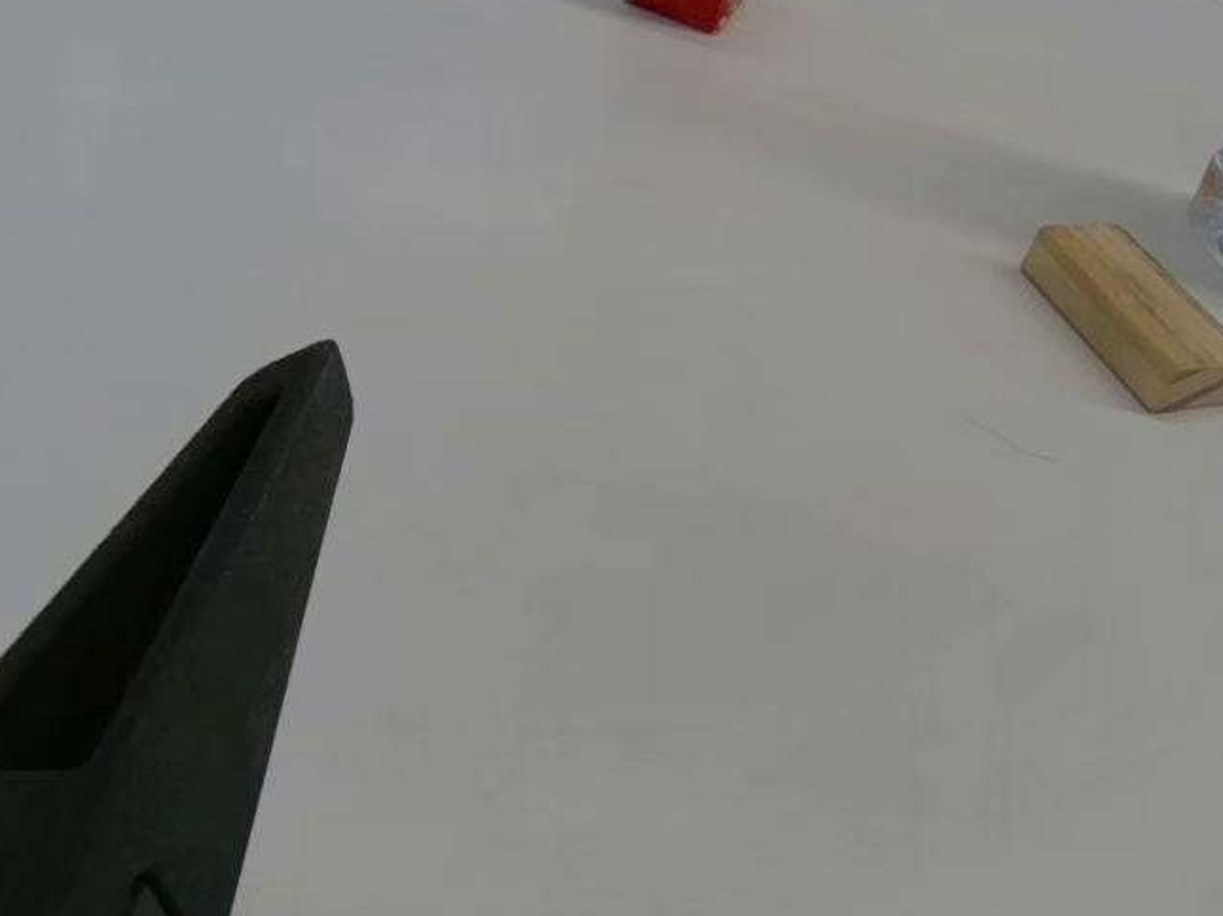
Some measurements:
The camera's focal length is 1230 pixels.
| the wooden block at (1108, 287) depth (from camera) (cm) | 32.2 |
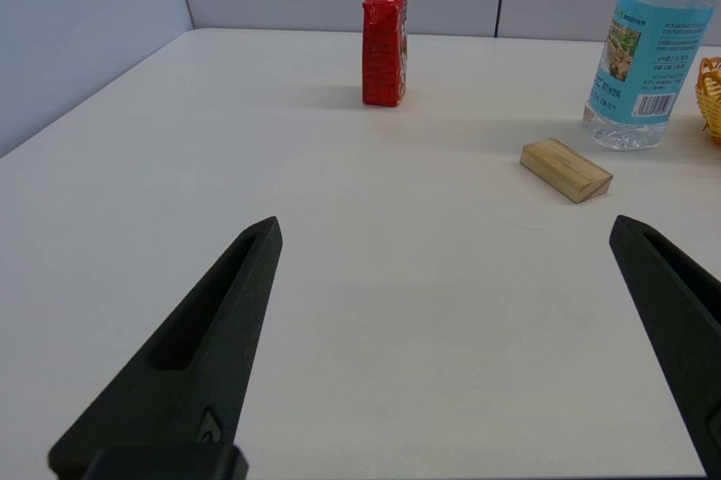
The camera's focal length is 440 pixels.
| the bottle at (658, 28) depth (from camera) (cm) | 29.6 |
